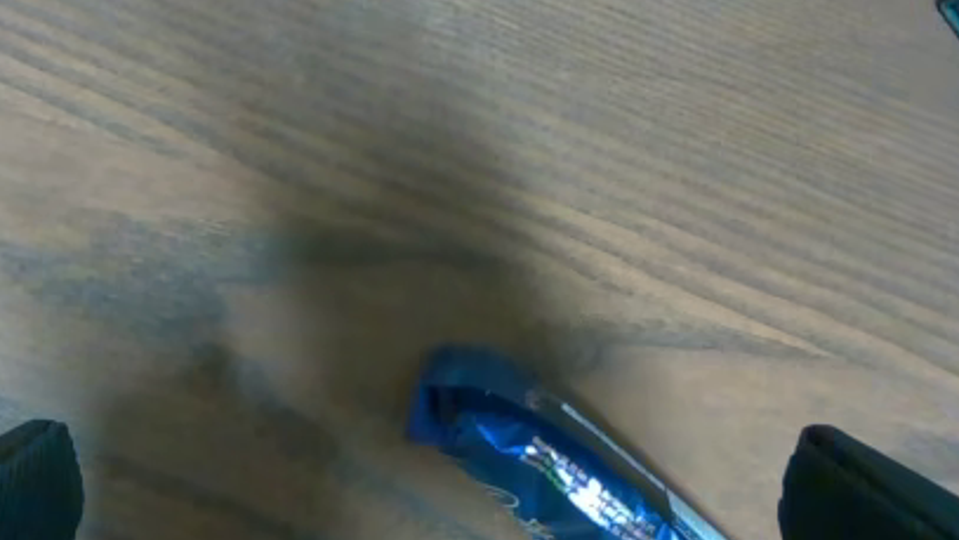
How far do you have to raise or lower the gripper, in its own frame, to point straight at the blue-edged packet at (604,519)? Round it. down: 8 cm
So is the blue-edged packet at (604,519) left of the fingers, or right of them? right
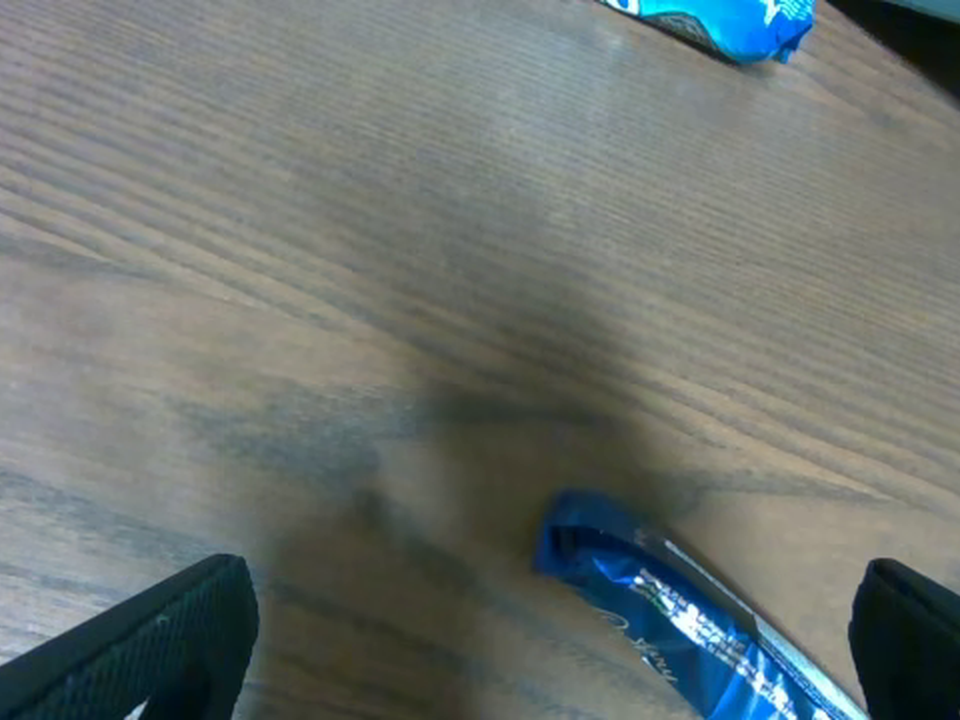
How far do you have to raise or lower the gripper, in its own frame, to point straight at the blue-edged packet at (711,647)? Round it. down: 8 cm
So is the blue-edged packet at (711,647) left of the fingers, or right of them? right
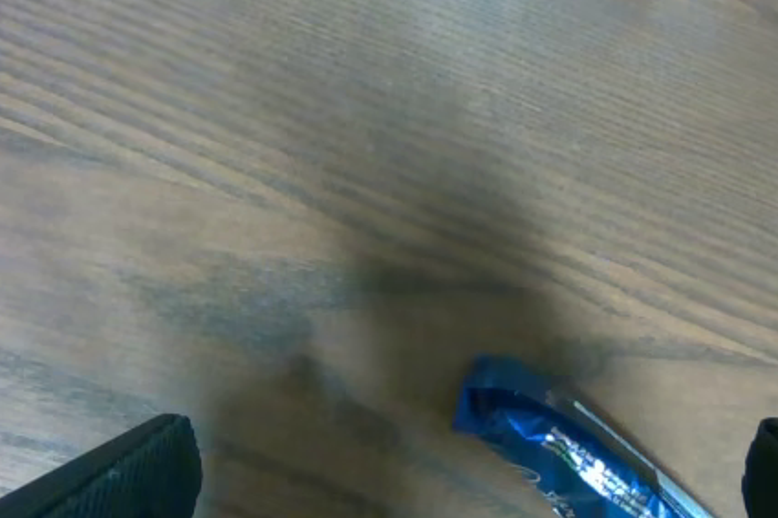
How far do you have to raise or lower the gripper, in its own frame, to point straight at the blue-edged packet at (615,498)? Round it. down: 8 cm
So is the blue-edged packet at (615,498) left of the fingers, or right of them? right
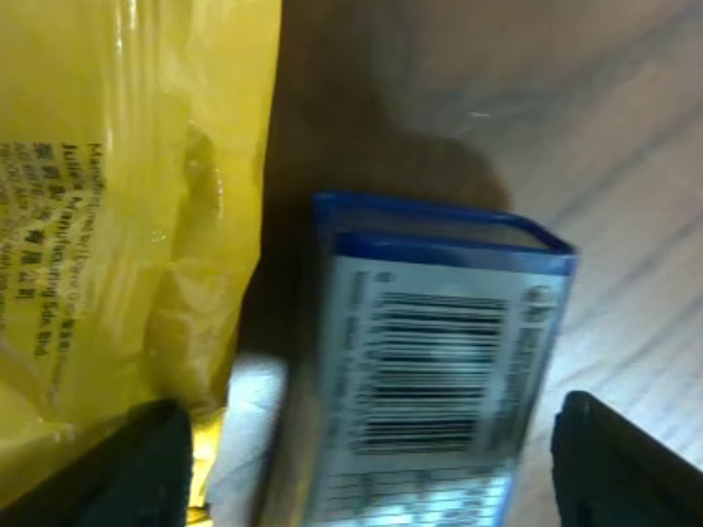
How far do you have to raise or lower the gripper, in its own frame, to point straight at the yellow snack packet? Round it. up: 4 cm
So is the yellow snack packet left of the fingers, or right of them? left
